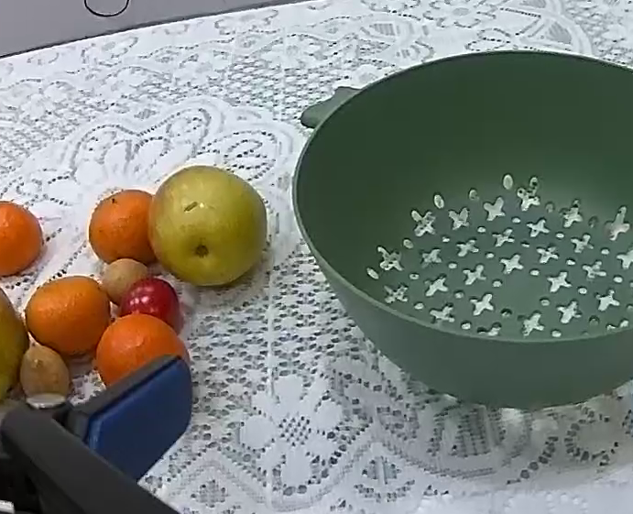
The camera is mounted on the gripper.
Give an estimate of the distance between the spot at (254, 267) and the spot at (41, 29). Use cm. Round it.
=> Roughly 161 centimetres
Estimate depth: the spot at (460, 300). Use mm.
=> Roughly 336 millimetres
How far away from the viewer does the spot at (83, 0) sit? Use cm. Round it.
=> Roughly 164 centimetres
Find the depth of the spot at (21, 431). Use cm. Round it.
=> Roughly 8 centimetres
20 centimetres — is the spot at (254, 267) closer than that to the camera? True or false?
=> False
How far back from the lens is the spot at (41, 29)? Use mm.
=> Roughly 1688 millimetres
